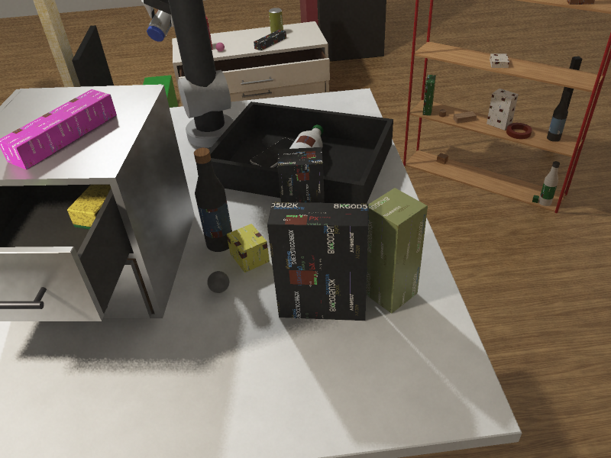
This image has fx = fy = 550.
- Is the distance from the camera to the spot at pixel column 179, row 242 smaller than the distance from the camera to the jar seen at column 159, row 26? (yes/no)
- Yes.
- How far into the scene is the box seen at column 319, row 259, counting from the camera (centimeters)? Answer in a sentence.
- Along the camera's viewing axis, the box seen at column 319, row 259 is 91.4 centimetres out.
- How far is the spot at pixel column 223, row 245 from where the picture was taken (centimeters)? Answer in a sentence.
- Along the camera's viewing axis, the spot at pixel column 223, row 245 is 116.0 centimetres out.
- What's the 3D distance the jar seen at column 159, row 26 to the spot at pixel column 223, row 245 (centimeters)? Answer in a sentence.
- A string stretched from the jar seen at column 159, row 26 to the spot at pixel column 223, row 245 would measure 98.8 centimetres.
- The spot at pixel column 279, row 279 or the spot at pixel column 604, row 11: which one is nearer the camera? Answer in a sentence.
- Comparing the spot at pixel column 279, row 279 with the spot at pixel column 604, row 11, the nearer to the camera is the spot at pixel column 279, row 279.
